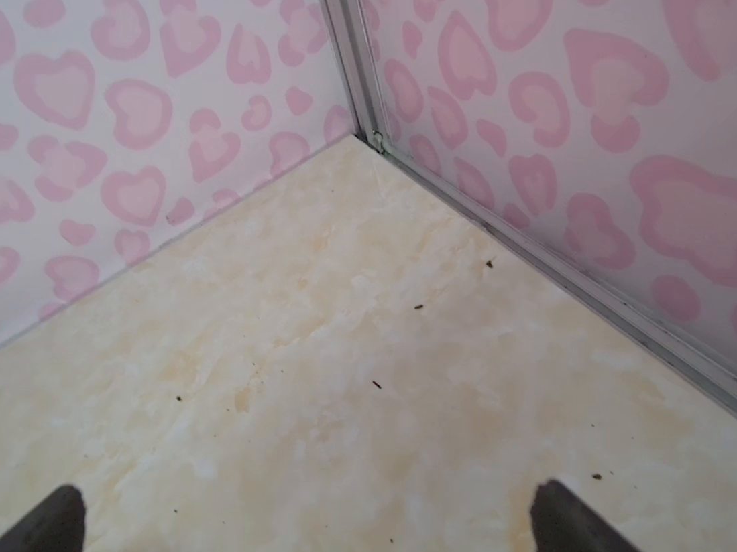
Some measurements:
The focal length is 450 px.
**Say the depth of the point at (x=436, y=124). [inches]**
Around 19.2 in.

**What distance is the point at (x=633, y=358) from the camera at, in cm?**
About 30.3 cm.

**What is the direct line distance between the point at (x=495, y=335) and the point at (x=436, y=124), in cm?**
roughly 24.5 cm

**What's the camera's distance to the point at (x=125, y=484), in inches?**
Approximately 12.7 in.

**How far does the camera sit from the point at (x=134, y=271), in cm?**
Looks like 48.5 cm.

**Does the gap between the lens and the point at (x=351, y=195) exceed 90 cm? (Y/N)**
N.

